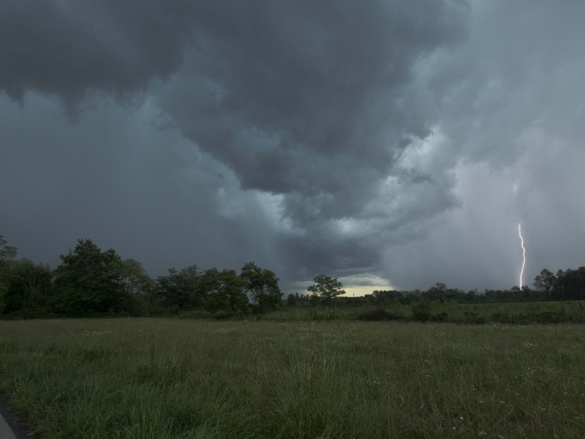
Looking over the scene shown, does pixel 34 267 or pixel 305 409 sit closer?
pixel 305 409

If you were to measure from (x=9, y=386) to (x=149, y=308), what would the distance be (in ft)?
209

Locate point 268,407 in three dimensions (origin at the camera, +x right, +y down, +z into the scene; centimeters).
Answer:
(-36, 280, 440)

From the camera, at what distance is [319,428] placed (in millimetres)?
3711

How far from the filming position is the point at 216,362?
8291mm

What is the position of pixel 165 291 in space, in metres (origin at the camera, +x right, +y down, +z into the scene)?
(-29.58, 16.93, 69.78)

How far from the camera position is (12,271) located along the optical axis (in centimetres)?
5384

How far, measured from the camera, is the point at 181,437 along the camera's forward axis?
3.69 meters

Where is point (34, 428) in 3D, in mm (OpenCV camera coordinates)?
(-3917, 3185, 4594)

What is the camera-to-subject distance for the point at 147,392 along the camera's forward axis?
5.19 metres

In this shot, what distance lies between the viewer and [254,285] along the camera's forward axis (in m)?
51.7

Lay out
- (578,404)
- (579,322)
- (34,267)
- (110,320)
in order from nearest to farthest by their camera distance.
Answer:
1. (578,404)
2. (579,322)
3. (110,320)
4. (34,267)

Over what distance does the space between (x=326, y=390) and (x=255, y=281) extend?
48.6m

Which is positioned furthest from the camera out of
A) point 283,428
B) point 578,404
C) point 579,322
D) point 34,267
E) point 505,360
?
point 34,267

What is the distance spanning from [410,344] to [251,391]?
319 inches

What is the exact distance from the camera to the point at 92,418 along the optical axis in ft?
14.4

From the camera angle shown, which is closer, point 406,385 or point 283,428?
point 283,428

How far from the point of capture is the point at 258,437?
3.77 m

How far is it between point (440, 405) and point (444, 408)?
341 mm

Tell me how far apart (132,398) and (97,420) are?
91 centimetres

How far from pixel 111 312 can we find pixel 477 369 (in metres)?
61.3

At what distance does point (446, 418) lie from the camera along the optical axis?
14.8ft

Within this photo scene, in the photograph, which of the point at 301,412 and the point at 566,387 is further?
the point at 566,387
